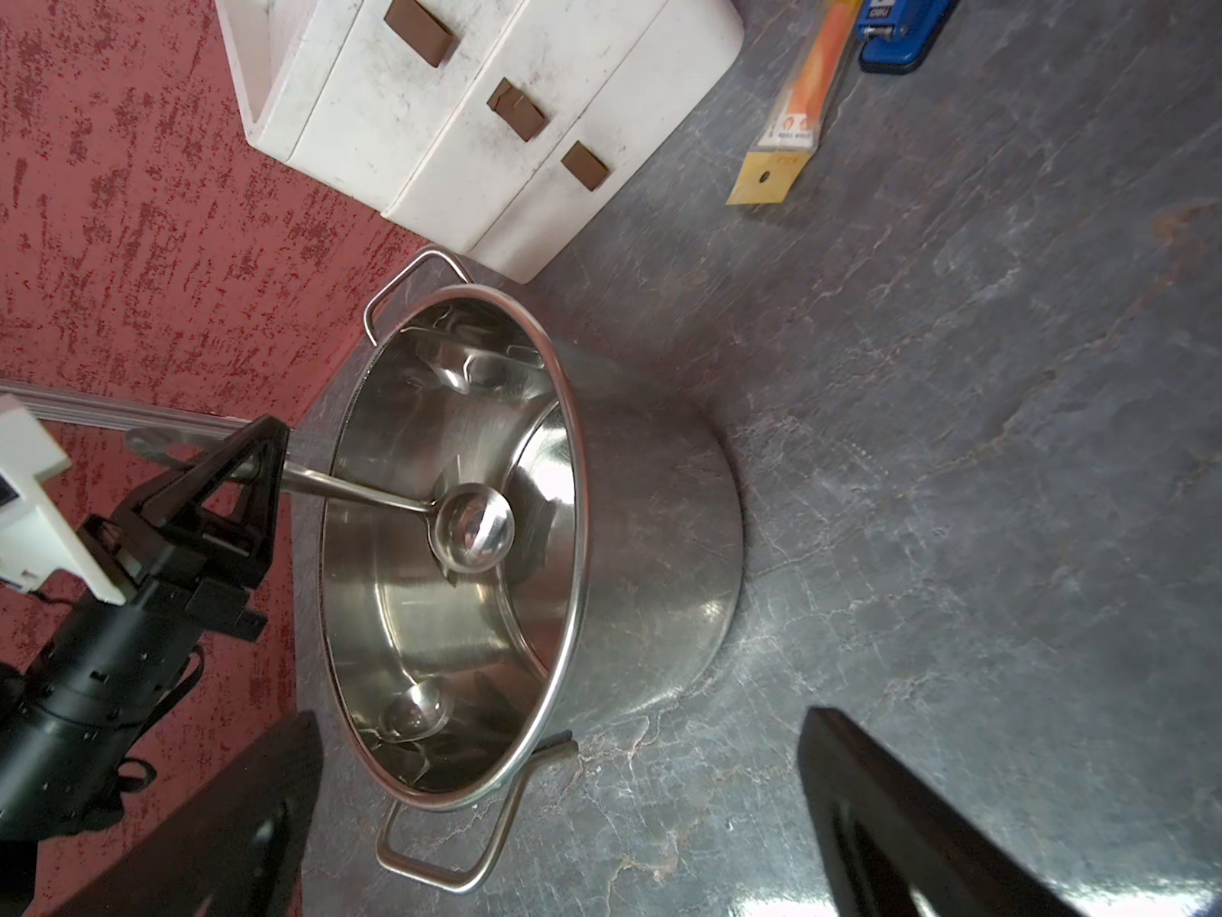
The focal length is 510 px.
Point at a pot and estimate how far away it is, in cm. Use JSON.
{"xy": [523, 644], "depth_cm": 42.8}
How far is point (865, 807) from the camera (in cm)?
7.6
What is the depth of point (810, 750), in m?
0.093
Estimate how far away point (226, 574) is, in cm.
26.9
